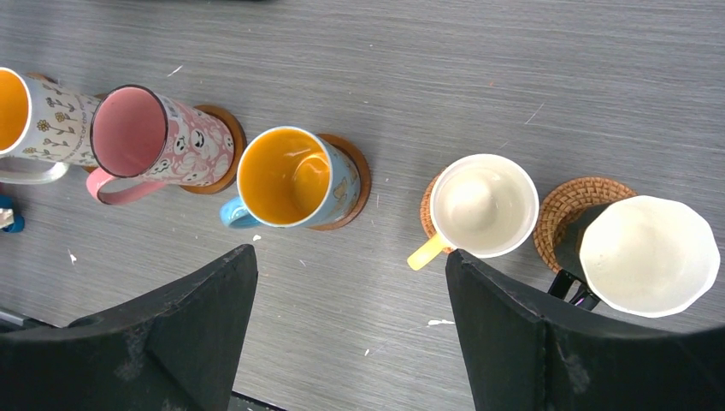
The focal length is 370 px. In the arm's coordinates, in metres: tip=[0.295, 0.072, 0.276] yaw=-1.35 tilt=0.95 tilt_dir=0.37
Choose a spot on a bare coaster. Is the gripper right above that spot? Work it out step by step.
Bare coaster: pixel (582, 193)
Going straight down, the gripper lands at: (404, 240)
Error right in the image ≈ 0.176 m
Error up in the image ≈ 0.046 m
Image right, in the arm's axes = (cos(yaw), sin(yaw)) = (cos(-1.35), sin(-1.35)) = (0.219, -0.976)
Image up, in the arm's axes = (-sin(yaw), cos(yaw)) = (0.976, 0.219)
Move = error right × image right + error up × image up = 0.176 × (0.219, -0.976) + 0.046 × (0.976, 0.219) = (0.083, -0.162) m
Goal = tip + move = (0.295, 0.072) + (0.083, -0.162) = (0.378, -0.090) m
Length of the move = √(0.083² + (-0.162)²) = 0.182 m
Lined up (within 0.02 m)? 0.182 ≥ 0.02, so no
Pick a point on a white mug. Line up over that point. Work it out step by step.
White mug: pixel (648, 252)
Going straight down, the gripper lands at: (404, 240)
Error right in the image ≈ 0.193 m
Error up in the image ≈ -0.006 m
Image right, in the arm's axes = (cos(yaw), sin(yaw)) = (cos(-1.35), sin(-1.35)) = (0.219, -0.976)
Image up, in the arm's axes = (-sin(yaw), cos(yaw)) = (0.976, 0.219)
Move = error right × image right + error up × image up = 0.193 × (0.219, -0.976) + (-0.006) × (0.976, 0.219) = (0.036, -0.190) m
Goal = tip + move = (0.295, 0.072) + (0.036, -0.190) = (0.331, -0.118) m
Length of the move = √(0.036² + (-0.190)²) = 0.193 m
Lined up before the move (within 0.02 m)? 0.193 ≥ 0.02, so no
